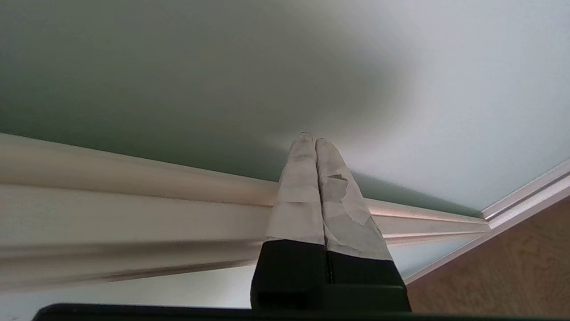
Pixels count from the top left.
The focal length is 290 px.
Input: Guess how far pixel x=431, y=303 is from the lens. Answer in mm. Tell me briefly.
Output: From the viewpoint of this photo, pixel x=431, y=303 is 768 mm away.
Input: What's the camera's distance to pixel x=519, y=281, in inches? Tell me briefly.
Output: Along the camera's viewing axis, pixel x=519, y=281 is 26.5 in out.
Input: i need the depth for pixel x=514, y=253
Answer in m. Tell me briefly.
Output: Pixel x=514, y=253 appears at a camera distance of 0.689 m.
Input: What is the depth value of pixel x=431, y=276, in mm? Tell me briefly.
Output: The z-distance from the camera to pixel x=431, y=276 is 784 mm.
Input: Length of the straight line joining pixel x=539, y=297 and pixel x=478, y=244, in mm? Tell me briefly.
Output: From pixel x=539, y=297 to pixel x=478, y=244 it is 155 mm.
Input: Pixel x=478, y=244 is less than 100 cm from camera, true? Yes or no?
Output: yes
